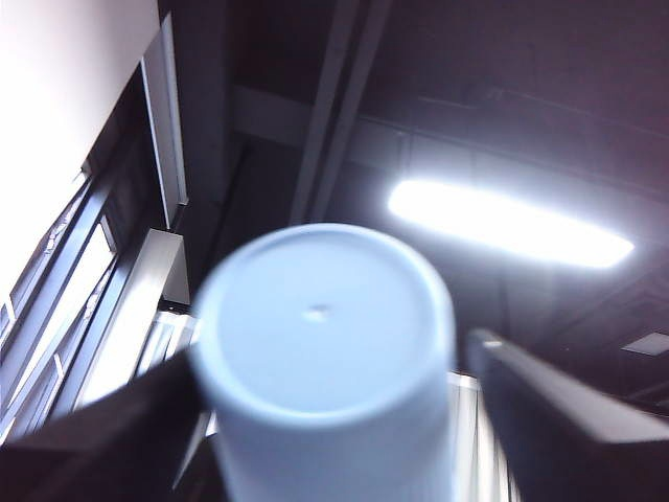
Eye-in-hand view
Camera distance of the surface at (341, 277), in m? 0.116 metres
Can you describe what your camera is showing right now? A pale blue, cup-like object is seen up close between two blurry dark gripper fingers, with a dark ceiling and a bright light behind it.
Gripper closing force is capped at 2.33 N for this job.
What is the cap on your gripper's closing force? My closing force is capped at 2.33 N.
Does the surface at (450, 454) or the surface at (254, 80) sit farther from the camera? The surface at (254, 80)
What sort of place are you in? Indoors, under a dark ceiling
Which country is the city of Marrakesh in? Marrakesh is in Morocco.
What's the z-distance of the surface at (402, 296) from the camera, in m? 0.111 metres
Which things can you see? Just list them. Pale blue cup-like object, gripper fingers, ceiling light, windows, ceiling beams
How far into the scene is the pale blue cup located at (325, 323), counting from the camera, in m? 0.107 metres
